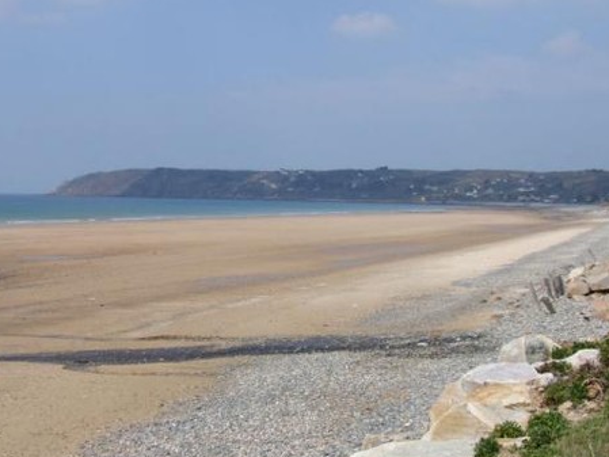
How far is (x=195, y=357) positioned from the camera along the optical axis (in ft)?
51.5

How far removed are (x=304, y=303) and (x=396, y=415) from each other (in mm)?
11441

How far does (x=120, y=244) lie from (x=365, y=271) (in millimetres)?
18492

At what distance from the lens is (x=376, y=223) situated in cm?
7160

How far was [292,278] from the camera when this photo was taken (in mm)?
28202

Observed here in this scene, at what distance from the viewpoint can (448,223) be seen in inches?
2830

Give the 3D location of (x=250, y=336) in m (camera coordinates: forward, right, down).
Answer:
(17.62, -1.10, 2.20)

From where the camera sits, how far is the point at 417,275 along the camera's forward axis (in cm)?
2788

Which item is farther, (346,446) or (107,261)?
(107,261)

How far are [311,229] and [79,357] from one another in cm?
4438

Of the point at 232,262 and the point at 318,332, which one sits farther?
the point at 232,262

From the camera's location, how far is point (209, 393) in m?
12.8

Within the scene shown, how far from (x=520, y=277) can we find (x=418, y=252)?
12.4m

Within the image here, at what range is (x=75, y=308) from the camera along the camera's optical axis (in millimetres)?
22160

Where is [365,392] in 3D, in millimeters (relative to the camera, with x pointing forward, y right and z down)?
(12140, 858, 2308)

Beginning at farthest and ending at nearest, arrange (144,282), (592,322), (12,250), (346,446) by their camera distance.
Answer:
(12,250) → (144,282) → (592,322) → (346,446)

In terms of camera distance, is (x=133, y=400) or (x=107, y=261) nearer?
(x=133, y=400)

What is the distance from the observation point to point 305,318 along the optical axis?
1970 centimetres

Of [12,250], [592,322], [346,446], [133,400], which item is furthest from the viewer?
[12,250]

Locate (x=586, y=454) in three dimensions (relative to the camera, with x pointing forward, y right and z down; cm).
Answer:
(571, 188, 151)

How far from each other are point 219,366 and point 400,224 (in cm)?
5501

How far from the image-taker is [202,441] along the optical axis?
10172mm

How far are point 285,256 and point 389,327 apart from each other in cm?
1912
